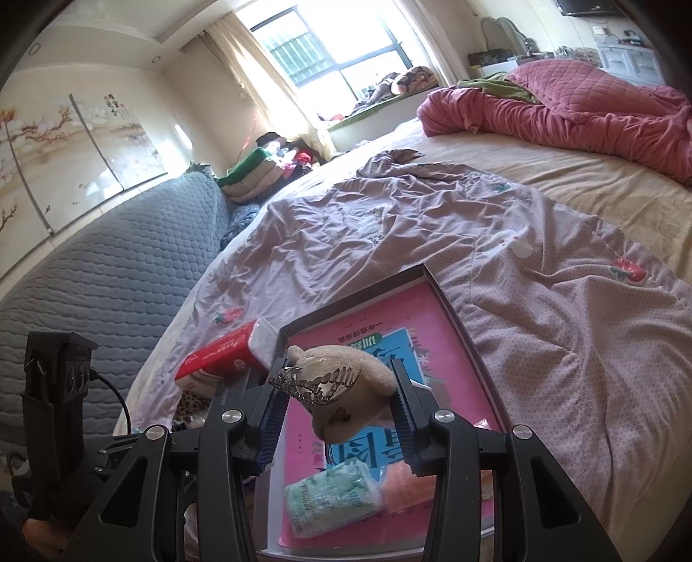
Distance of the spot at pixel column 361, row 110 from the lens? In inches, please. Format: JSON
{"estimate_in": 98.3}
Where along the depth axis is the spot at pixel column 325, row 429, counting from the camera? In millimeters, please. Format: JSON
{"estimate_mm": 102}
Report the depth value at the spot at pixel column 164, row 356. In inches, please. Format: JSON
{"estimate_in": 25.9}
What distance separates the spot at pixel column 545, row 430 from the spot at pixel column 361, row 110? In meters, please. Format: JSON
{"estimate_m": 3.225}
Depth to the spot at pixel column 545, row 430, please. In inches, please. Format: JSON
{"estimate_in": 5.8}
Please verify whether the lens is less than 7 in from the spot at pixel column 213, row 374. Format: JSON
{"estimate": false}
